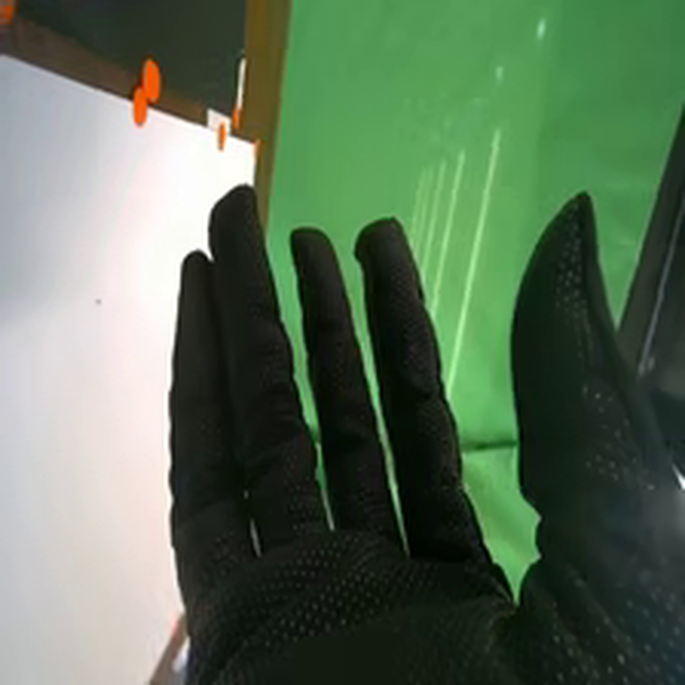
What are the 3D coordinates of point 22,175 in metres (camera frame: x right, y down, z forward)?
(-0.150, -0.043, 0.160)

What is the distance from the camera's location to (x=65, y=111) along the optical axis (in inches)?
6.87

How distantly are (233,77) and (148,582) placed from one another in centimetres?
27.9

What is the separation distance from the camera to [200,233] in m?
0.323

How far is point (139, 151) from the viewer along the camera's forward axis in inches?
8.99

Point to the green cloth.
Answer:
(399, 93)

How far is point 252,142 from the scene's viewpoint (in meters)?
0.415

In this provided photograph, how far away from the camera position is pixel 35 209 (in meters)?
0.167

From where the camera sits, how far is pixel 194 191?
11.88 inches

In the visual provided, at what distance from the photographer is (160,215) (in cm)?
26.1

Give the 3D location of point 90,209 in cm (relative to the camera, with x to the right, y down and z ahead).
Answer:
(-14.8, -4.2, 19.8)

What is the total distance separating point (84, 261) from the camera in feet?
0.651
